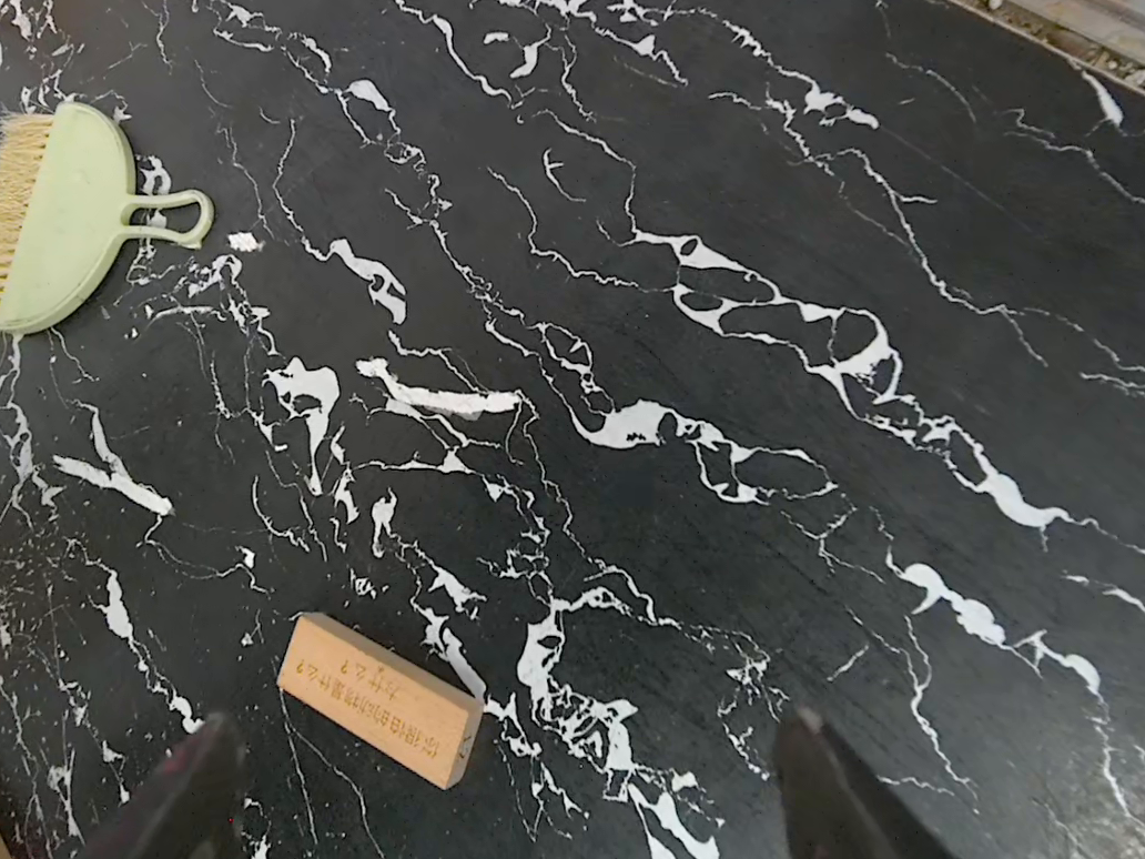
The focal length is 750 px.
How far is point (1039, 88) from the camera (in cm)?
24.1
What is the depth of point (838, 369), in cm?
24.5
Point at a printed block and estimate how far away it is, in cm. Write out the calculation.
Location: (381, 700)
Opposite edges: (287, 649), (471, 750)
Apparent size = sqrt((471 - 287)^2 + (750 - 649)^2) = 210 px
Physical size ≈ 7.8 cm
Distance from the camera = focal length * physical size / apparent size = 750 * 7.8 / 210 = 27.9 cm
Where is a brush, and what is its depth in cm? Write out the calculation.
Location: (59, 220)
Opposite edges: (52, 325), (122, 130)
Apparent size = sqrt((122 - 52)^2 + (325 - 130)^2) = 207 px
Physical size ≈ 10.0 cm
Distance from the camera = focal length * physical size / apparent size = 750 * 10.0 / 207 = 36.2 cm
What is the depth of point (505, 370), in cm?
28.8
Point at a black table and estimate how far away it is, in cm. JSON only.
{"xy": [865, 230], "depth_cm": 25.1}
